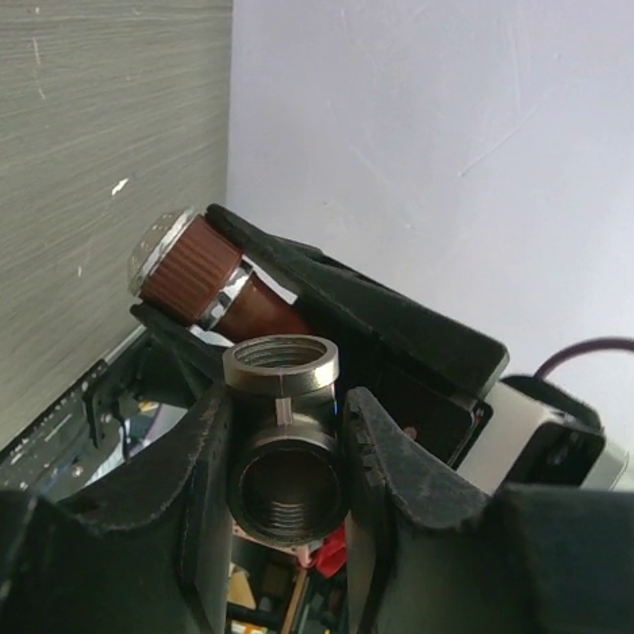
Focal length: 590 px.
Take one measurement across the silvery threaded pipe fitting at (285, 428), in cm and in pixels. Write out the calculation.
True size ≈ 4.9 cm
Endpoints: (282, 335), (290, 544)
Size in the image = √((290 − 282)² + (544 − 335)²) = 209 px
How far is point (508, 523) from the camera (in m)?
0.037
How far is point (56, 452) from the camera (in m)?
0.501
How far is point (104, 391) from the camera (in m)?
0.554
